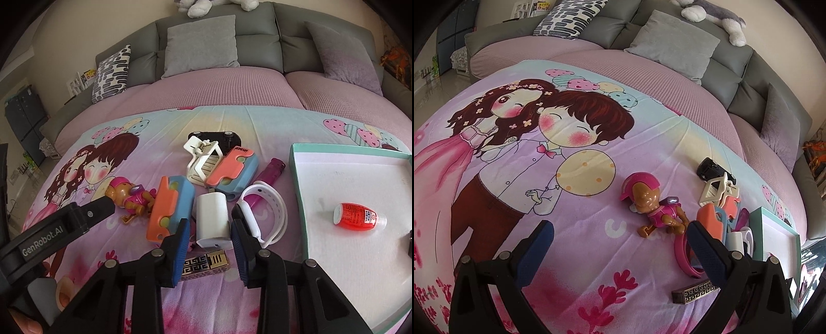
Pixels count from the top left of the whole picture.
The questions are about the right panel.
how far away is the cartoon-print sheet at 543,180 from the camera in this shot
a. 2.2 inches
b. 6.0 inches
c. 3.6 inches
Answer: b
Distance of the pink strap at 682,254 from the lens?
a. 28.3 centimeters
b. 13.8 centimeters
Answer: b
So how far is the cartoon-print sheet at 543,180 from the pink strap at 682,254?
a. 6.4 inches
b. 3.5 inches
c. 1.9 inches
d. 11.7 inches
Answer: a
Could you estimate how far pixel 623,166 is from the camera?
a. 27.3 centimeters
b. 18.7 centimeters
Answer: b
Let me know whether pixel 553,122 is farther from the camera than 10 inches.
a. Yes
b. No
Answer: b
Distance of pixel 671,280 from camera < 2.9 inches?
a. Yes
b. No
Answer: b
